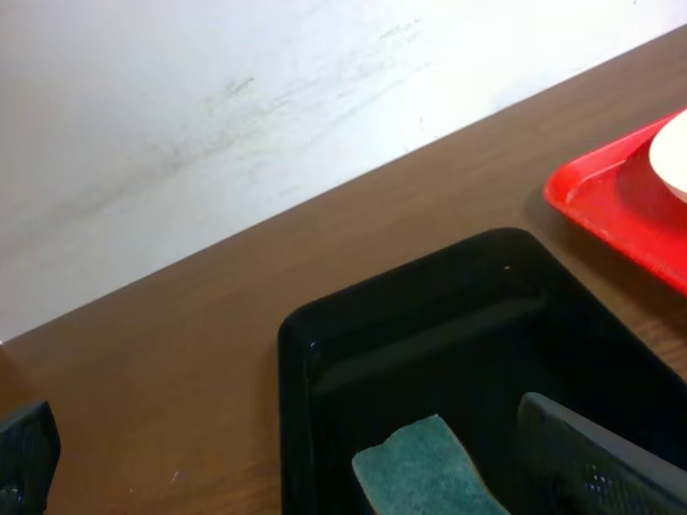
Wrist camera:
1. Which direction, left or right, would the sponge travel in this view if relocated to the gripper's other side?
left
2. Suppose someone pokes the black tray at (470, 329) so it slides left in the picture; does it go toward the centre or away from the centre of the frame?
toward the centre
